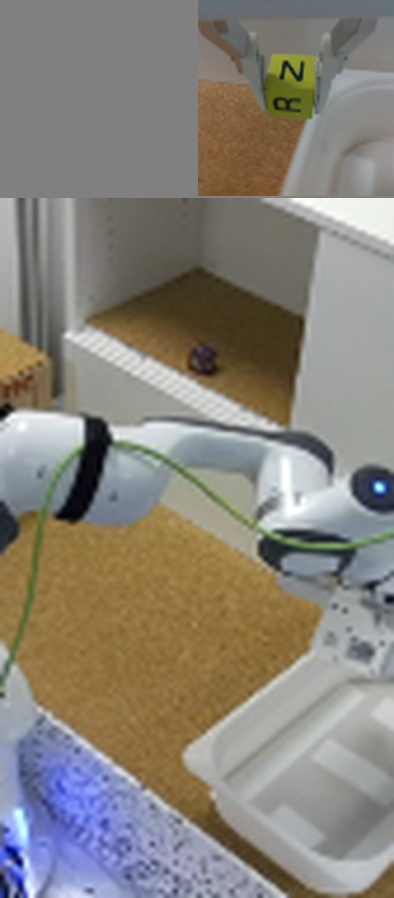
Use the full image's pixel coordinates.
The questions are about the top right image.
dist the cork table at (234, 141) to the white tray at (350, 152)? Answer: 0.176 meters
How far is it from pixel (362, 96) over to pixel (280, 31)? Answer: 0.206 meters
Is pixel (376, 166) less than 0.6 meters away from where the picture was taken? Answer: yes
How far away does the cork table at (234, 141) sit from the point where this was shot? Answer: 0.379 meters
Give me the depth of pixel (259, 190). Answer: 0.317 meters
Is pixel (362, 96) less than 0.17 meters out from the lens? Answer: no
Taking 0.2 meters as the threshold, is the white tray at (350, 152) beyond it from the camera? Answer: yes
